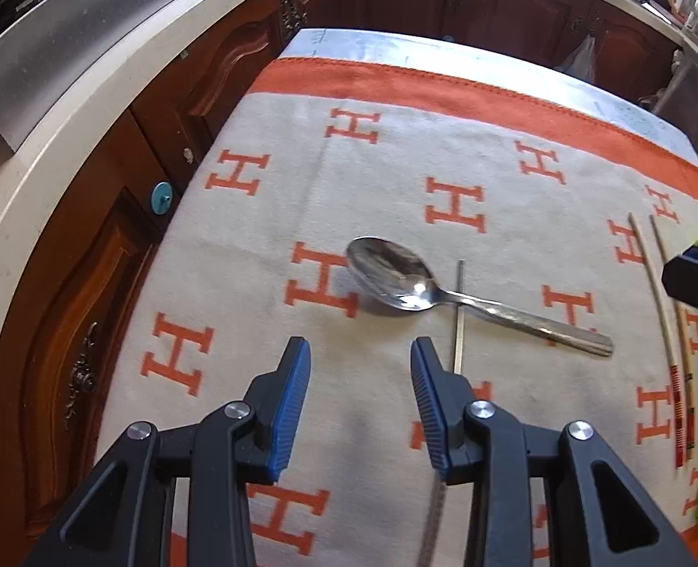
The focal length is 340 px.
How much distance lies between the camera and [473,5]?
0.643 m

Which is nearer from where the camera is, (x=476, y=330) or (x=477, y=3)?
(x=476, y=330)

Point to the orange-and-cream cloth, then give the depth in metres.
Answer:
(426, 156), 0.256 metres

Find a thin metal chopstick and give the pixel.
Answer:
(460,316)

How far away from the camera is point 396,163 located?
253mm

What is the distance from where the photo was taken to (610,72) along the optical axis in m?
0.661

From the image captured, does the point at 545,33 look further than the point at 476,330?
Yes

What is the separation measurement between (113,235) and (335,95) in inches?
10.13

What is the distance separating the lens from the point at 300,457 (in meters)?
0.170

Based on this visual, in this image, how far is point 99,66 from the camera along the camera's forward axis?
0.190 meters

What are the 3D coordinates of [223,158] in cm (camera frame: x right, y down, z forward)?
(-10.7, -10.3, 25.7)

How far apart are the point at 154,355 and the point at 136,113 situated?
22.5cm

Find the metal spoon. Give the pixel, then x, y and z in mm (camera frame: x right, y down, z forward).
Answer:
(398,283), at (28, 0, 192)

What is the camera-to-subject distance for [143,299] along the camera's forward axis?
207 mm

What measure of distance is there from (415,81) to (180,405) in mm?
355

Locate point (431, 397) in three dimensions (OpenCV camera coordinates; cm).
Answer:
(2.3, 3.2, 8.9)

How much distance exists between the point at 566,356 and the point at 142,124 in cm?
40.9

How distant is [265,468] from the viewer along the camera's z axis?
0.069m

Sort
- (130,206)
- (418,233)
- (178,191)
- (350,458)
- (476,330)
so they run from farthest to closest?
1. (178,191)
2. (130,206)
3. (418,233)
4. (476,330)
5. (350,458)

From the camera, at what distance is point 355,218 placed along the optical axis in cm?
23.2
